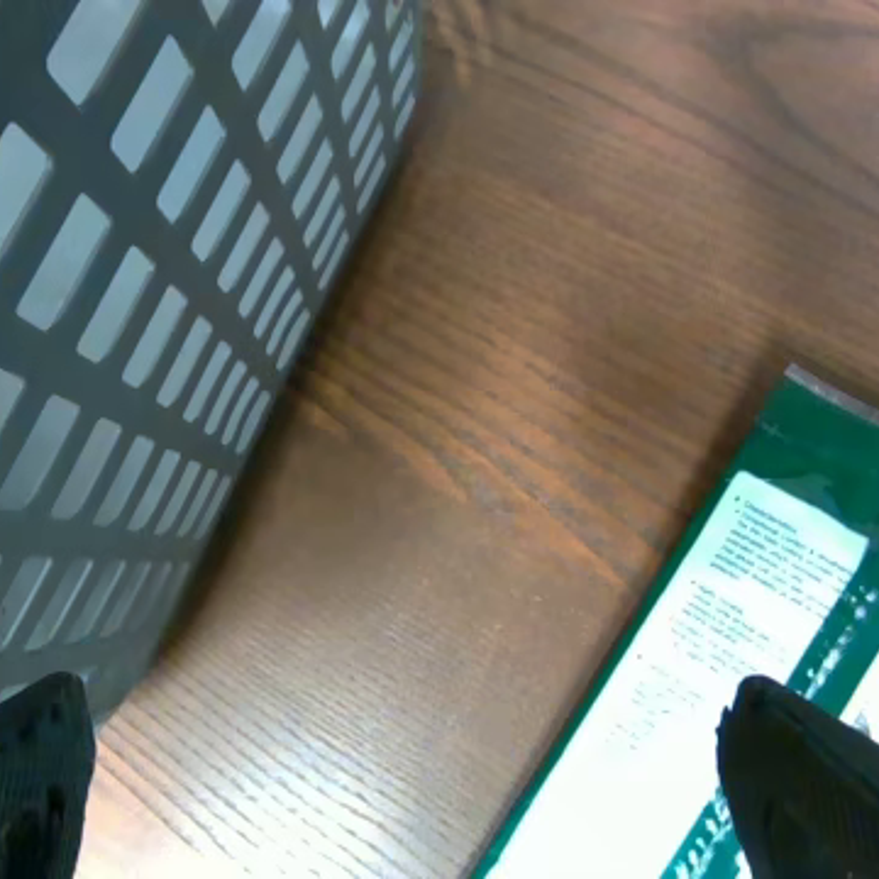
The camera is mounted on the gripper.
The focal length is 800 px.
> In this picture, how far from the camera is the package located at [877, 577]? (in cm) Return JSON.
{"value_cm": 27.9}
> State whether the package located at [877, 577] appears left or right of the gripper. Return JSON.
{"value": "right"}
